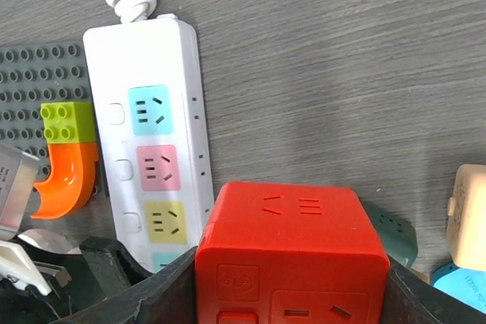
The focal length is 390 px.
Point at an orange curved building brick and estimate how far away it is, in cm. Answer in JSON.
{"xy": [67, 182], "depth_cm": 32.2}
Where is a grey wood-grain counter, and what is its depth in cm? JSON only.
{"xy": [454, 72], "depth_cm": 25.1}
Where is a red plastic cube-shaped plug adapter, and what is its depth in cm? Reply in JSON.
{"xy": [294, 231], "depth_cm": 12.2}
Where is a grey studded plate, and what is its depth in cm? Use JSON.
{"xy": [1, 80], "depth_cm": 32.7}
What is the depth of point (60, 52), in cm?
30.7
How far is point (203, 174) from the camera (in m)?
0.299
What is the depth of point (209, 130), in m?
0.303
